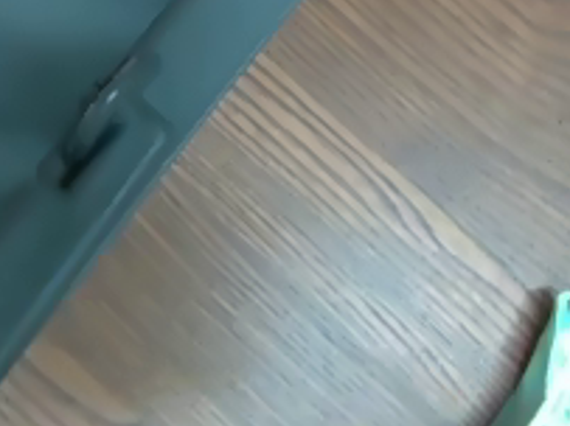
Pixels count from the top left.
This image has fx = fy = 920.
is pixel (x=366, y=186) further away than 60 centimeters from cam No.
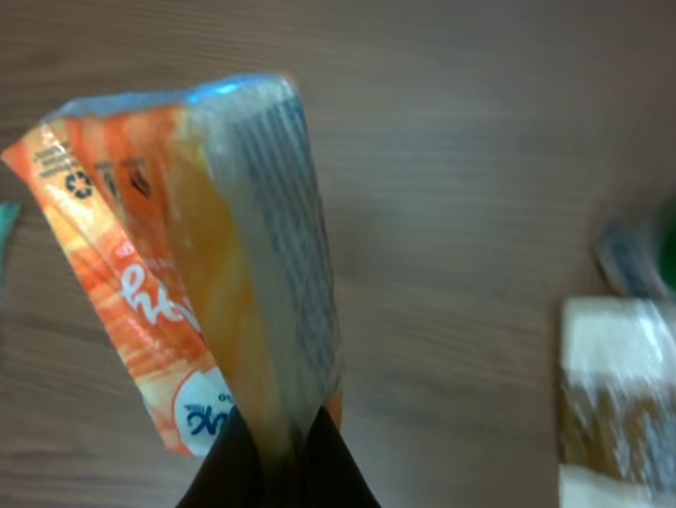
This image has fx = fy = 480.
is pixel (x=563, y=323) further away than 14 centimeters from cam Yes.
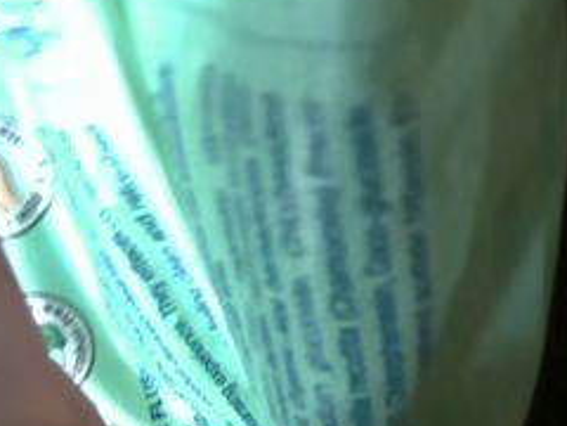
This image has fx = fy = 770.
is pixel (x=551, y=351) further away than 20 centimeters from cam No.
